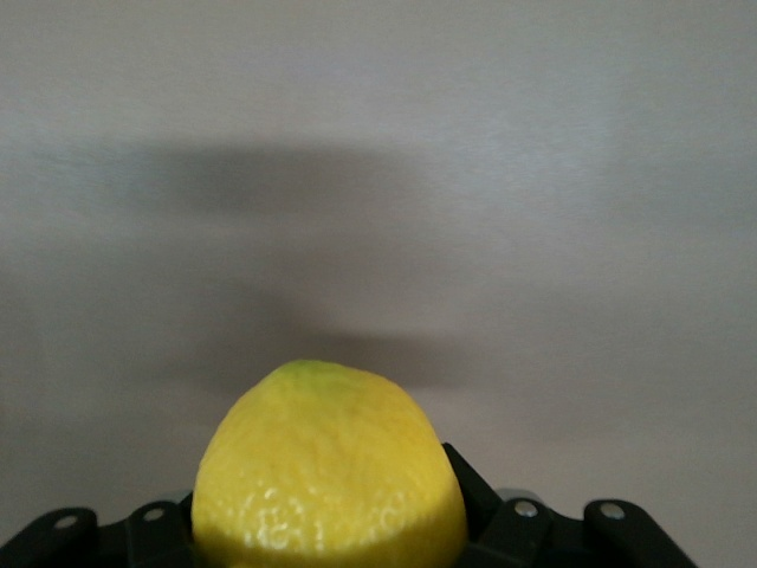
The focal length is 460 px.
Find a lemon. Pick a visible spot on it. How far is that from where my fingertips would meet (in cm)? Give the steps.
Where the fingertips would meet: pixel (351, 452), depth ≈ 16.4 cm
Lemon: pixel (324, 472), depth ≈ 9.3 cm
Ahead = object depth − fingertip depth = 9.3 − 16.4 = -7.1 cm
Right of the fingertips ≈ -0.1 cm
Down from the fingertips ≈ -2.2 cm
Total distance = √(ahead² + right² + down²) = √((-7.1)² + (-0.1)² + (-2.2)²) = 7.4 cm
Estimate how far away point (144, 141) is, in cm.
20.3
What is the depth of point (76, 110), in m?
0.200
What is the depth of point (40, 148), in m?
0.203
